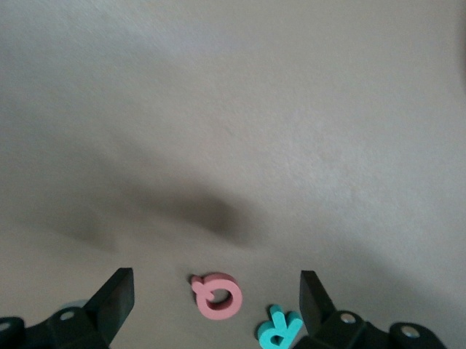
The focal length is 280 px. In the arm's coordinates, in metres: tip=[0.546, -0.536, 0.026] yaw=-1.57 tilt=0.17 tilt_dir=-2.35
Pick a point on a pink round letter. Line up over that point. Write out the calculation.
Pink round letter: pixel (202, 286)
Spot straight below the gripper: (214, 257)
Gap right in the picture ~ -0.009 m
Gap up in the picture ~ -0.018 m
Picture right, in the arm's axes = (cos(yaw), sin(yaw)) = (cos(-1.57), sin(-1.57)) = (0.001, -1.000)
Picture up, in the arm's axes = (-sin(yaw), cos(yaw)) = (1.000, 0.001)
Move = gap right * picture right + gap up * picture up = -0.009 * (0.001, -1.000) + (-0.018) * (1.000, 0.001) = (-0.018, 0.009) m
New position = tip + move = (0.546, -0.536) + (-0.018, 0.009) = (0.528, -0.527) m
Distance to move = sqrt((-0.018)**2 + 0.009**2) = 0.02012 m
Lined up already (within 0.02 m)? 0.02012 >= 0.02, so no
